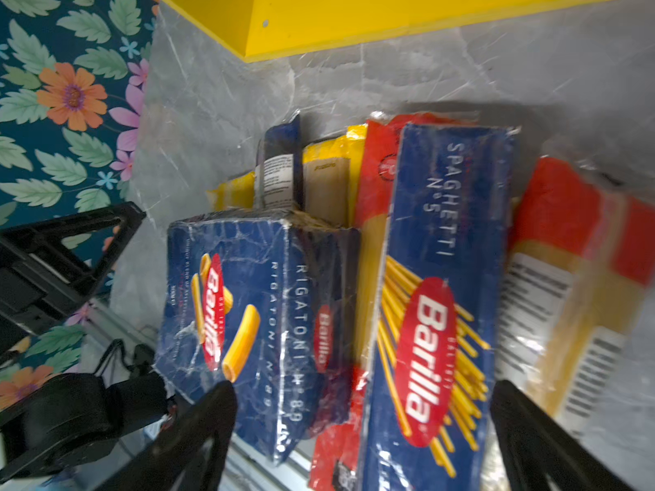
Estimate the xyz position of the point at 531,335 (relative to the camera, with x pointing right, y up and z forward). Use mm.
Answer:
(119, -49, 147)

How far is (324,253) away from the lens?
0.629ft

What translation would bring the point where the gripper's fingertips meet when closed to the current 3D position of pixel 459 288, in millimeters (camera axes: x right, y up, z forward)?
(65, 25, 54)

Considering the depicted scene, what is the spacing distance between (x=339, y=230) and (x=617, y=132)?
0.674 feet

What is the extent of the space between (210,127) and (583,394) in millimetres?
500

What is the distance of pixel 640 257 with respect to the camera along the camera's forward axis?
13.3 cm

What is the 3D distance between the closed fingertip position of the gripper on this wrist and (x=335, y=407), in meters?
0.120

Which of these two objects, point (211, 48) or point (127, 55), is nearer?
point (211, 48)

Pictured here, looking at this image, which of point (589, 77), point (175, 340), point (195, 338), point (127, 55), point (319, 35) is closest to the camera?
point (589, 77)

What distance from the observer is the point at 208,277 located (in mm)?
245

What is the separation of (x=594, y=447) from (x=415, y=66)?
320 millimetres

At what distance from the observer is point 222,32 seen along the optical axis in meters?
0.349

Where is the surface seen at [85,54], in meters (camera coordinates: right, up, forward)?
(-0.438, 0.329, 0.554)

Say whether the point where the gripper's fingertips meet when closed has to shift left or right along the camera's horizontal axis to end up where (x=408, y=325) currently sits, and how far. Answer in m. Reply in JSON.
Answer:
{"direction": "right", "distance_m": 0.037}

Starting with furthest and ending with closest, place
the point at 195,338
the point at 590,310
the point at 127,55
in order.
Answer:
the point at 127,55, the point at 195,338, the point at 590,310

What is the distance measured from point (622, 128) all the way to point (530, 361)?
0.543ft

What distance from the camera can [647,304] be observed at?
15.6 centimetres

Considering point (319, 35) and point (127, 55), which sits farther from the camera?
point (127, 55)

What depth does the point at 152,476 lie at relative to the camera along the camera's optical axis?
0.066m

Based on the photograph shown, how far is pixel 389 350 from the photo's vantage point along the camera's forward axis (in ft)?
0.526

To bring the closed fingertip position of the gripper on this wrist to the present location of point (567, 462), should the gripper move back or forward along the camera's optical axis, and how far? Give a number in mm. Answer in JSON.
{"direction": "back", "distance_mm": 39}

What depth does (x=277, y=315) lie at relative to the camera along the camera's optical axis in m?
0.182

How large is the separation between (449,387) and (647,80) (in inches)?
9.17

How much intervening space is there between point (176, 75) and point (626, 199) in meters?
0.611

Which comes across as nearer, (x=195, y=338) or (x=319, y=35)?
(x=195, y=338)

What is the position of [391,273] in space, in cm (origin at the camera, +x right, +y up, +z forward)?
(4.1, -1.6, 16.8)

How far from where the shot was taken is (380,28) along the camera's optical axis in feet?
0.864
